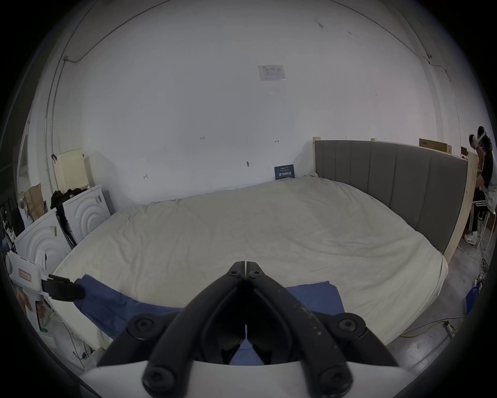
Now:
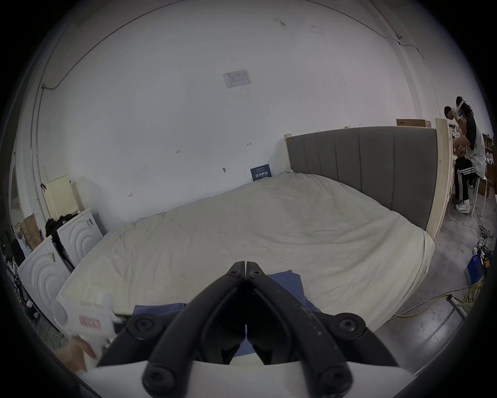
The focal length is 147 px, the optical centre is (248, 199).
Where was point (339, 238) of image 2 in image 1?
[370, 252]
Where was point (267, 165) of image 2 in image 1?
[291, 166]
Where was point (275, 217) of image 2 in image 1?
[305, 221]
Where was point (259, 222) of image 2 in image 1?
[288, 225]
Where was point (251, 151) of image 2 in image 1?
[277, 149]
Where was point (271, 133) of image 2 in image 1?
[300, 134]
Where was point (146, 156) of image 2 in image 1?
[167, 138]
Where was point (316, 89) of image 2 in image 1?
[348, 96]
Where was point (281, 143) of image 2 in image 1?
[309, 145]
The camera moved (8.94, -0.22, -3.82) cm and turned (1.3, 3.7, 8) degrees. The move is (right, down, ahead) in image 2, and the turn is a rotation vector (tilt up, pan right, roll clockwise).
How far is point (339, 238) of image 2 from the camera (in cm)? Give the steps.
Same point in image 1: (370, 252)
Lens distortion: too large to triangulate
Estimated depth ~ 38.3 cm
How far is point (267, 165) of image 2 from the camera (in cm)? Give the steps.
Same point in image 1: (291, 166)
Lens distortion: small
Without the rotation = (291, 166) rotated by (-1.3, -3.7, -8) degrees = (276, 165)
Disparity in x = 276 - 267 = 9 px, too small to triangulate
Estimated depth ~ 131.5 cm
